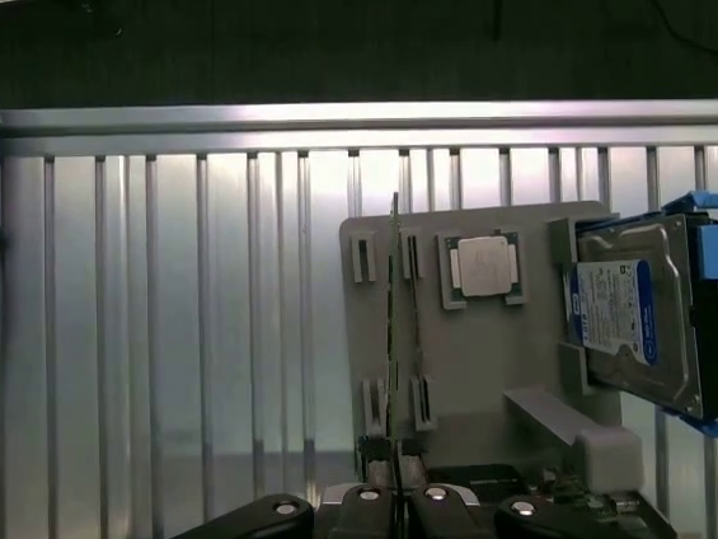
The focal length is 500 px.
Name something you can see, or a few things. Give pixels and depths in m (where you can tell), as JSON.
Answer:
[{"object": "CPU chip", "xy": [483, 266], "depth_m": 0.372}, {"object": "ram", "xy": [394, 337]}, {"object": "blue label", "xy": [634, 314], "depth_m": 0.285}]

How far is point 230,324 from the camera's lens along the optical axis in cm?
39.0

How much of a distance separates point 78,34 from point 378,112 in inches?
47.24

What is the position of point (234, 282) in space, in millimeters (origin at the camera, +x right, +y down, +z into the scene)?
(-97, 10, 391)

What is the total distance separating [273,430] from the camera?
38.9cm

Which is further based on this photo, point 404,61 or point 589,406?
point 404,61

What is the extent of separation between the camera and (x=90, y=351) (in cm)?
39.0

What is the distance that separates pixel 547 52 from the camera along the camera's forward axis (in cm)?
125.9

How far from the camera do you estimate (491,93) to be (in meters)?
1.250

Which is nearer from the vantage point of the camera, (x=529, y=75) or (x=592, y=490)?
(x=592, y=490)

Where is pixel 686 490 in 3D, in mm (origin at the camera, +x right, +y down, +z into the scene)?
(262, 176, 391)

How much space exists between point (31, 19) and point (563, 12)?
4.413ft

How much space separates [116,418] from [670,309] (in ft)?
1.267

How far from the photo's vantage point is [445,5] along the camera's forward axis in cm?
125.6

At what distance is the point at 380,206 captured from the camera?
0.392 meters

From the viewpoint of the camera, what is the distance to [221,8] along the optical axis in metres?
1.248

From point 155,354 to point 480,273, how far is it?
25.7cm

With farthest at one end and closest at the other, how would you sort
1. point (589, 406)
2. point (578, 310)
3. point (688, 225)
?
point (589, 406)
point (578, 310)
point (688, 225)
